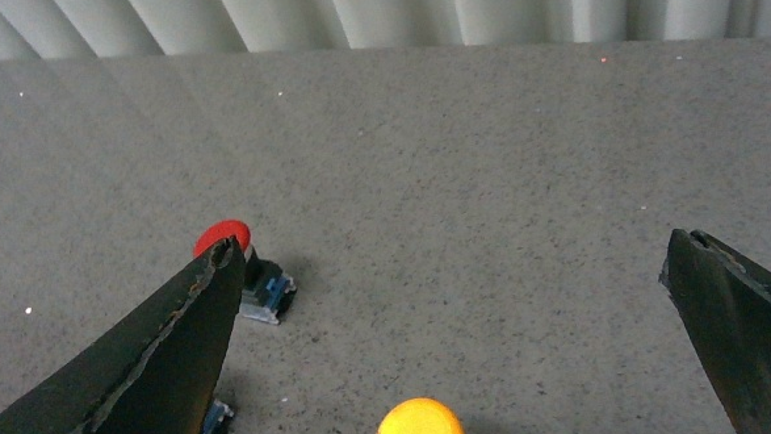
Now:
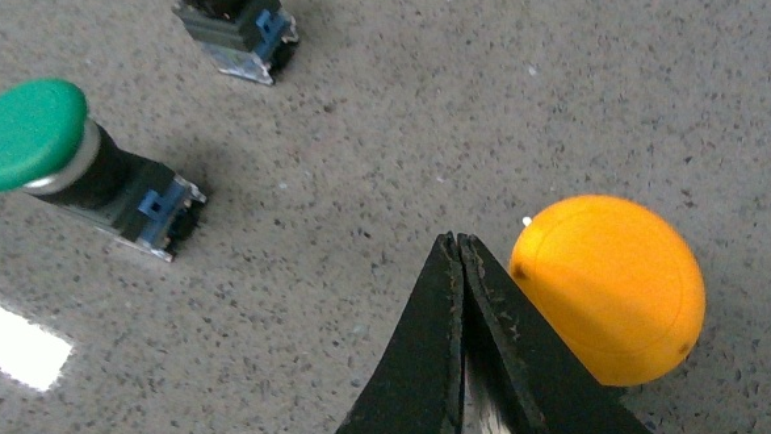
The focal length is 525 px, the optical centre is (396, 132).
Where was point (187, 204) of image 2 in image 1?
[220, 419]
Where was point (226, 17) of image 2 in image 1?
[247, 287]
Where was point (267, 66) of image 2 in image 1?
[274, 313]
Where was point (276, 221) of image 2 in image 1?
[280, 427]
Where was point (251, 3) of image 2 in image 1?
[262, 275]
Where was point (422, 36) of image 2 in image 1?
[376, 281]
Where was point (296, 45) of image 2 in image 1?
[294, 293]
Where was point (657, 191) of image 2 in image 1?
[522, 385]
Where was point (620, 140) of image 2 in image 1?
[499, 349]
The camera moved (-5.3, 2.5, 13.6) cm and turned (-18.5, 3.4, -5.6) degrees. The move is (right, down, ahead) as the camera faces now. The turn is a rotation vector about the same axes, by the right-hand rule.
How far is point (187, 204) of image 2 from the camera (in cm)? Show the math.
In image 1: (220, 419)
Lens distortion: small
With the camera's turn undone = (220, 419) rotated by (18.5, -3.4, 5.6) degrees = (188, 212)
Parallax in y = 212 - 204 = 8 px, too small to triangulate
Estimated depth ~ 20.9 cm
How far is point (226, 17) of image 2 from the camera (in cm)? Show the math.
In image 1: (247, 287)
Lens distortion: small
With the camera's turn undone = (247, 287) rotated by (18.5, -3.4, 5.6) degrees = (213, 98)
Parallax in y = 98 - 17 = 81 px
Pixels from centre = 98 - 132 = -34 px
Depth = (focal length * move down - pixels from centre * move ahead) / parallax = (525 * 2.5 - (-34) * 13.6) / 81 = (1312.5 - (-462.4)) / 81 = 1774.9 / 81 = 21.9 cm
